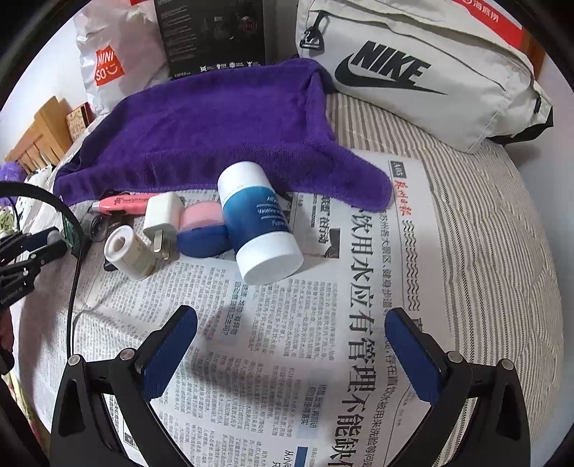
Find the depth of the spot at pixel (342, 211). 15.8 centimetres
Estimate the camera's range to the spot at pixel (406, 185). 16.4 centimetres
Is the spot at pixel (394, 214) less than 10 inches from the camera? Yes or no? yes
